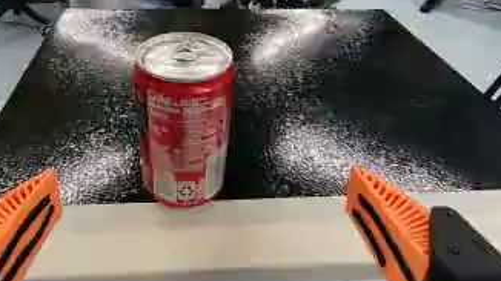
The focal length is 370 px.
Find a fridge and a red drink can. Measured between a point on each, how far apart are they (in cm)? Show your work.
Fridge: at (312, 229), depth ≈ 23.0 cm
Red drink can: at (183, 120), depth ≈ 20.1 cm
Gap in the image plane ≈ 10.6 cm
Depth gap = 23.0 - 20.1 = 2.9 cm
Total distance = √(gap in the image plane² + depth gap²) = √(10.6² + 2.9²) = 11.0 cm
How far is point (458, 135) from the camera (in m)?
0.32
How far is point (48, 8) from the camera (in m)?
2.46
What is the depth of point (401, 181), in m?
0.27
